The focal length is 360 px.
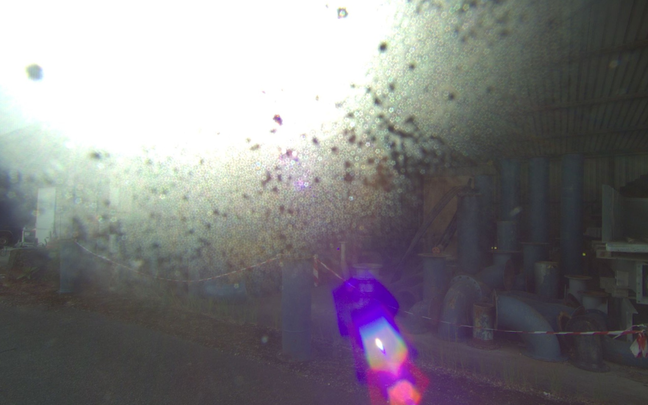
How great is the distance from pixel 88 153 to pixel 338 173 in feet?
46.3

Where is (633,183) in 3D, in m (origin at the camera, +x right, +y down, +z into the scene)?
(9.88, -0.59, 11.70)

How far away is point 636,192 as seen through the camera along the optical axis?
11.3 meters

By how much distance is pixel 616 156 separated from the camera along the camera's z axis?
562 inches

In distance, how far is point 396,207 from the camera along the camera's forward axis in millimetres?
19195

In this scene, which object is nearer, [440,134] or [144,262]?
[144,262]

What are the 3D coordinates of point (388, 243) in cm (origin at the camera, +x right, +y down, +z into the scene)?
(210, 131, 1187)

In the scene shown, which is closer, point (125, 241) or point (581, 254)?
point (581, 254)

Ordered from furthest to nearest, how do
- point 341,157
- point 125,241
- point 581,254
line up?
point 341,157 > point 125,241 > point 581,254

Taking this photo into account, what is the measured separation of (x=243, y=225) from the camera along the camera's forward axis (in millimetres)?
11094

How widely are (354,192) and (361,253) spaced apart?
33.9 ft

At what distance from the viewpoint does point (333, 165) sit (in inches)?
783

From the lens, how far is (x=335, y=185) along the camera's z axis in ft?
70.0

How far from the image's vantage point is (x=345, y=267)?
844 centimetres

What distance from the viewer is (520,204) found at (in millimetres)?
6622

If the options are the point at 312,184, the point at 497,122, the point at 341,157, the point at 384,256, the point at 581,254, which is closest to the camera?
the point at 581,254

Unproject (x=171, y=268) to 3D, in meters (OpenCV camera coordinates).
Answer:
(-3.31, 1.37, 7.78)

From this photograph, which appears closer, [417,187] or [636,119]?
[636,119]

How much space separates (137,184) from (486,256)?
961 cm

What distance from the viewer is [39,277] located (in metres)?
7.50

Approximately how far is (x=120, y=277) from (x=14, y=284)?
2253 millimetres

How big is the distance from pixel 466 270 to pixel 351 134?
9.32 m

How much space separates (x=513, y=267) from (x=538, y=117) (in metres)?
8.09
